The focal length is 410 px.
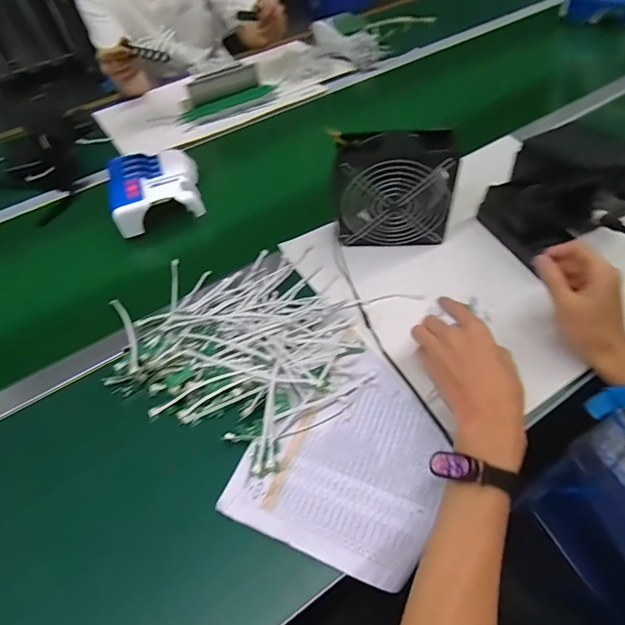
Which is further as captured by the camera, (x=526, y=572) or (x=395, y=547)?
(x=526, y=572)

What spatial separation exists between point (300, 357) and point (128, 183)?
41.3cm

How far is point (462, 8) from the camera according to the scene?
1.307 meters

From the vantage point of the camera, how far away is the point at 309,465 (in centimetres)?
40.9

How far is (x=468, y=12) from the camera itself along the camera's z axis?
4.305 feet

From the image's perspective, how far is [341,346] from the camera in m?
0.482

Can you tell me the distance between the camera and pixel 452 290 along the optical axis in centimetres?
60.4

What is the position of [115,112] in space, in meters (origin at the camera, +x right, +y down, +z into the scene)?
(-0.459, -0.465, 0.956)

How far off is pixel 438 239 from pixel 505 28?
1.120 meters

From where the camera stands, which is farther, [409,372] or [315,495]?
[409,372]

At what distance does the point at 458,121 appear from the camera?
66.93 inches

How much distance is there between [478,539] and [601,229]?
0.440 metres

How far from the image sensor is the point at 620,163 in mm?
523

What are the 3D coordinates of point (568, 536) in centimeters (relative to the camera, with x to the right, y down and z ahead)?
(43.4, 37.8, 69.5)

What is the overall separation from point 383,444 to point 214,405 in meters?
0.186

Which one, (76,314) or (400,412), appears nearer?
(400,412)

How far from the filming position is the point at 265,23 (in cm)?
93.9

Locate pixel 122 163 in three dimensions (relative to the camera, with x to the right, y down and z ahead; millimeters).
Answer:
(-323, -253, 697)

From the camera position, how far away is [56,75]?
80.47 inches

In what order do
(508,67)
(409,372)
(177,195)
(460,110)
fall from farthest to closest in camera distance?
(460,110) > (508,67) > (177,195) > (409,372)

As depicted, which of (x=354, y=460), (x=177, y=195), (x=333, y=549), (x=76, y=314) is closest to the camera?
(x=333, y=549)

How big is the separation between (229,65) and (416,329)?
2.824 ft

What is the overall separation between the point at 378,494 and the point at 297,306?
9.88 inches
